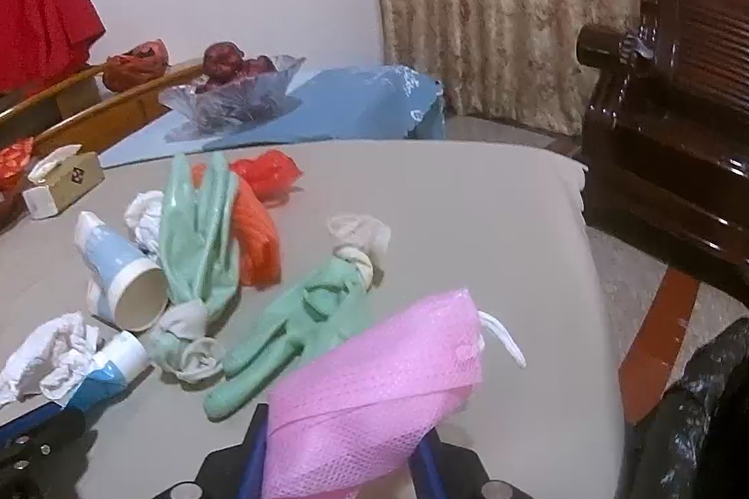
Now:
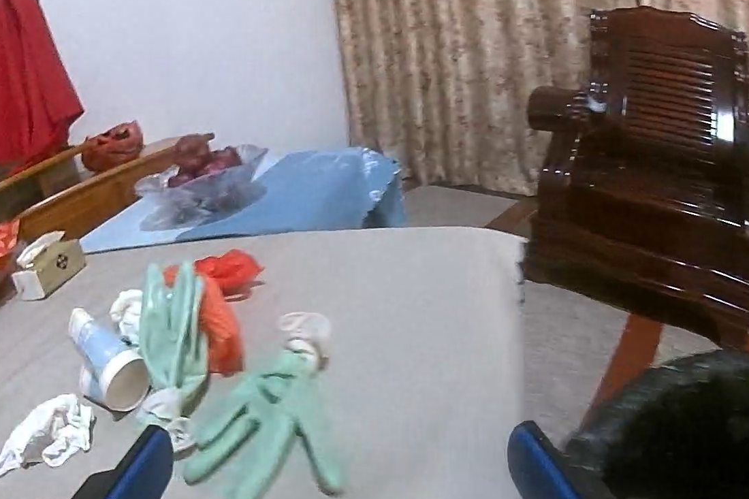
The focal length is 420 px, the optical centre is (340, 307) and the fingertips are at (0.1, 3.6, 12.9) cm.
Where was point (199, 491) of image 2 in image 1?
[225, 427]
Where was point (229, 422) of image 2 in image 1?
[264, 344]
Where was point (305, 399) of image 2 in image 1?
[357, 318]
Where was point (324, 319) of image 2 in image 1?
[381, 225]
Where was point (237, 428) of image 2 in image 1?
[275, 352]
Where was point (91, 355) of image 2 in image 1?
[100, 266]
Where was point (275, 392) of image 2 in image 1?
[321, 308]
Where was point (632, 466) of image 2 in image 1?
[718, 425]
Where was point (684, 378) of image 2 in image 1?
out of view
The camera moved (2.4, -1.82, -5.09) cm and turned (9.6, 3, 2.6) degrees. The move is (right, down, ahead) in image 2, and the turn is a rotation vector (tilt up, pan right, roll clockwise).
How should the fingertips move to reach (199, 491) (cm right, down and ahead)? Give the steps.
Same point in image 1: (225, 427)
Lens distortion: too large to triangulate
Depth ≈ 24.1 cm
Right of the camera ≈ -9.1 cm
Down from the camera ≈ 11.9 cm
From the fingertips = (right, down, depth) - fingertips = (-9.1, 11.9, 24.1) - (0.1, 3.6, 12.9) = (-9.2, 8.3, 11.2) cm
If I closed now, would that point be between the fingertips? no
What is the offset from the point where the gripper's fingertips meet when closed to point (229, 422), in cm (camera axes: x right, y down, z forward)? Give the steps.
Same point in image 1: (264, 344)
Lens distortion: too large to triangulate
Depth ≈ 27.8 cm
Right of the camera ≈ -7.8 cm
Down from the camera ≈ 8.1 cm
From the fingertips = (right, down, depth) - fingertips = (-7.8, 8.1, 27.8) - (0.1, 3.6, 12.9) = (-7.9, 4.5, 14.9) cm
If I closed now, would that point be between the fingertips? no
